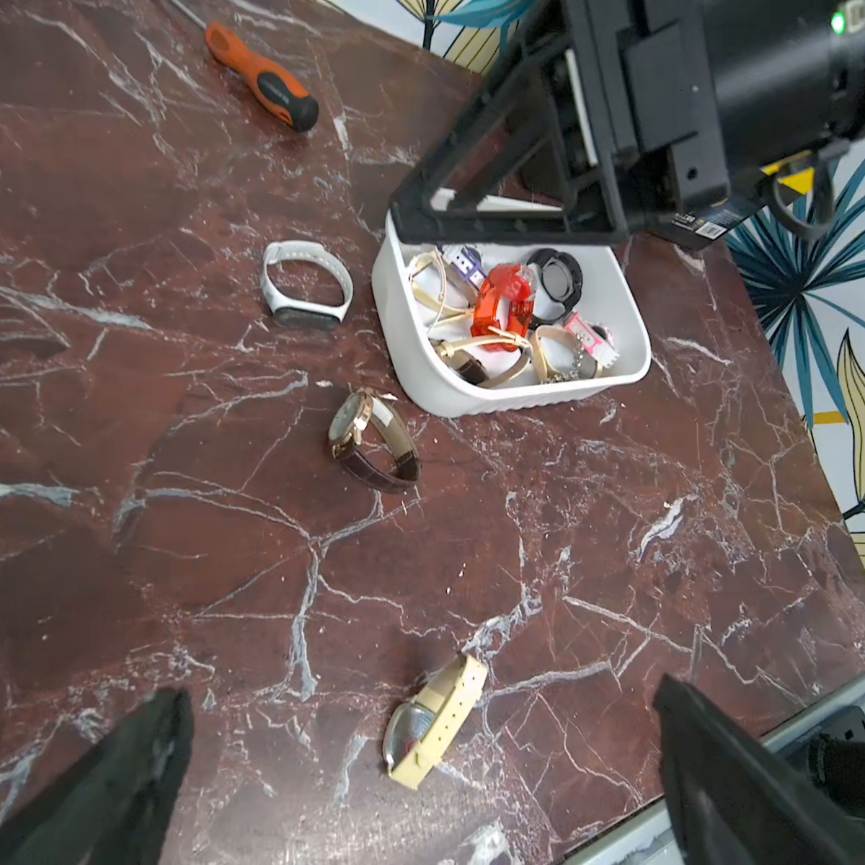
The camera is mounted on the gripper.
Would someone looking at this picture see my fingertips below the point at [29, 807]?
no
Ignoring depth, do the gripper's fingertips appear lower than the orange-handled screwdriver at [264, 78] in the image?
yes
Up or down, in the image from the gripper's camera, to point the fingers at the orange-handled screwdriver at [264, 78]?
up
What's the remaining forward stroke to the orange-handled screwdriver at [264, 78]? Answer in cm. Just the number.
39.6
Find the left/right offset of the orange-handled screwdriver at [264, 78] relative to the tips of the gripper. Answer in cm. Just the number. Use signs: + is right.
-12.5
